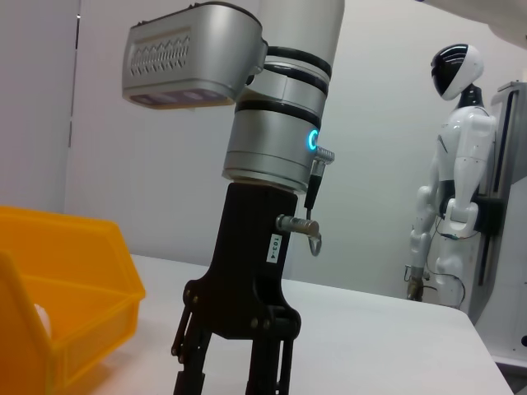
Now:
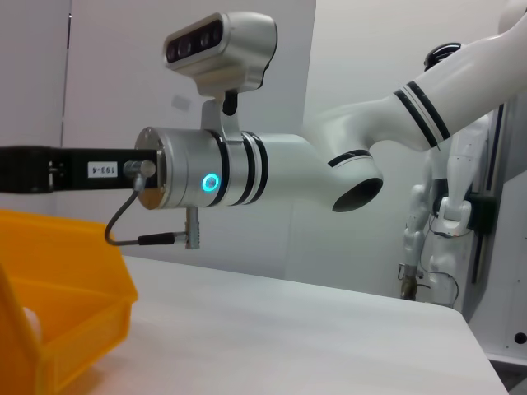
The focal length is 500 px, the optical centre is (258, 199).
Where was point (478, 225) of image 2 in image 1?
[485, 226]
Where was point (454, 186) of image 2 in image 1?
[460, 187]
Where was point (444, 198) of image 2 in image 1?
[450, 200]
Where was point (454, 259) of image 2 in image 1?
[460, 261]
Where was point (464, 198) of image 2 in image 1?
[471, 200]
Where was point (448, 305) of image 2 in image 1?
[454, 307]
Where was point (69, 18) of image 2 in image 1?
[78, 19]
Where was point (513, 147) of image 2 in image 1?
[520, 149]
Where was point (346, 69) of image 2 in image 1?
[352, 70]
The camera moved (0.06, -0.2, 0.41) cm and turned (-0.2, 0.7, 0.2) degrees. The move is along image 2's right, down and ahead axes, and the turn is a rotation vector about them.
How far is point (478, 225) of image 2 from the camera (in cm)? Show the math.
In image 1: (485, 226)
Lens distortion: small
Corrected for the turn = (485, 226) rotated by (0.2, -0.7, -0.2) degrees = (478, 223)
Parallax in y = 223 - 225 = -2 px, too small to triangulate
Depth ≈ 183.3 cm
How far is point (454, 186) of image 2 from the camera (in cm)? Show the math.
In image 1: (460, 187)
Lens distortion: small
Corrected for the turn = (460, 187) rotated by (0.2, -0.7, -0.2) degrees = (453, 185)
Parallax in x = 453 - 454 = -1 px, too small to triangulate
Depth ≈ 173.4 cm
